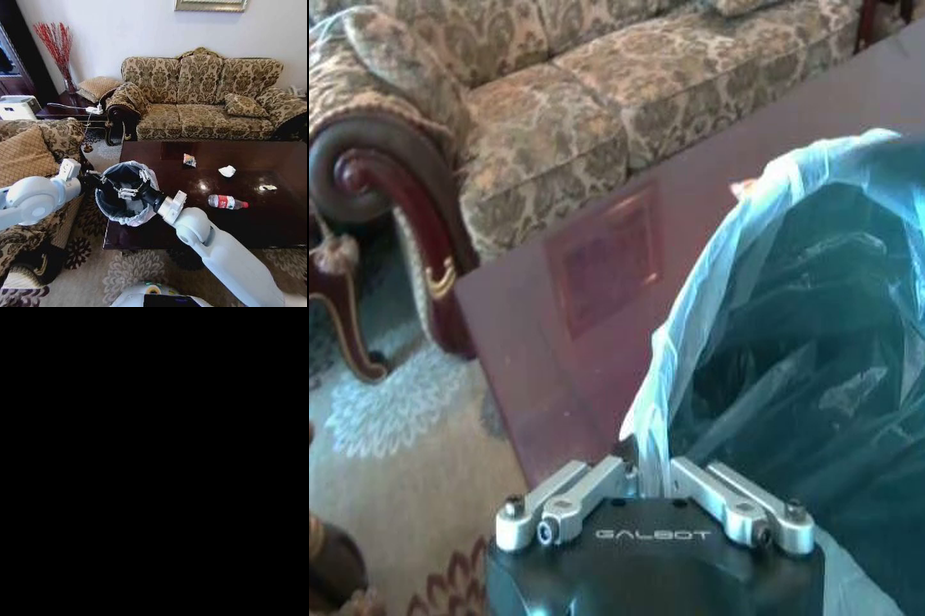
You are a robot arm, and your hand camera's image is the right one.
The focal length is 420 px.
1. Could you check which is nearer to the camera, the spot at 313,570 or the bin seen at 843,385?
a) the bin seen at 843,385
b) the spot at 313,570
a)
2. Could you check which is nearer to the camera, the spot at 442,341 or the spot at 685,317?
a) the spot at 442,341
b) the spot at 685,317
b)
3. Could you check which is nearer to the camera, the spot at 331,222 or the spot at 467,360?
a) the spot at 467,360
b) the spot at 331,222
b)
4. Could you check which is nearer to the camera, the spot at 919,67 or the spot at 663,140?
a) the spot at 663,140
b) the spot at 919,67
b)
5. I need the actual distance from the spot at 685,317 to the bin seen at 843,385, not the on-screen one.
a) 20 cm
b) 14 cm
b)
